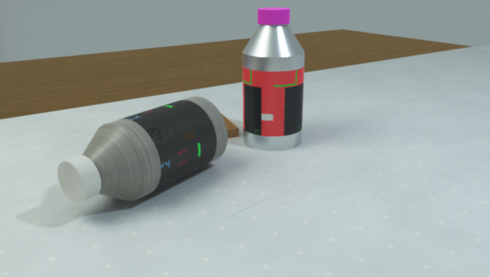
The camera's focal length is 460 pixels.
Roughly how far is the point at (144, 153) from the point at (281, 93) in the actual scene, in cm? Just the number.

15

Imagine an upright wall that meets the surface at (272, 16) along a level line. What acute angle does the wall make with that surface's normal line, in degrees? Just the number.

90

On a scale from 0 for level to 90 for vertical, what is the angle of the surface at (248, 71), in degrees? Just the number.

89

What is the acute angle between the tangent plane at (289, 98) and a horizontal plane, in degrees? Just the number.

90

